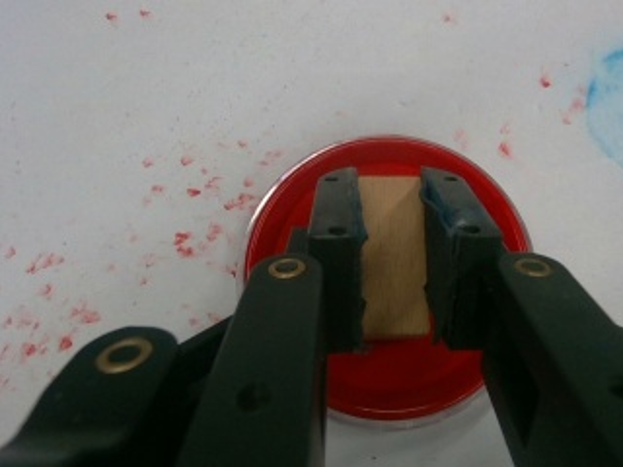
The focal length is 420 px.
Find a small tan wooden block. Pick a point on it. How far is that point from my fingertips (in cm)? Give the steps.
Where the fingertips would meet: pixel (384, 215), depth: about 10.8 cm
Small tan wooden block: pixel (394, 255), depth: about 10.4 cm
Ahead = object depth - fingertip depth = 10.4 - 10.8 = -0.4 cm
Right of the fingertips: about 0.2 cm
Down from the fingertips: about 1.0 cm
Distance = sqrt(ahead^2 + right^2 + down^2) = sqrt((-0.4)^2 + 0.2^2 + 1.0^2) = 1.1 cm
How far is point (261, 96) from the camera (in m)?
0.142
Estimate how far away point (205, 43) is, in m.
0.148
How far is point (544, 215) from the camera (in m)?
0.131
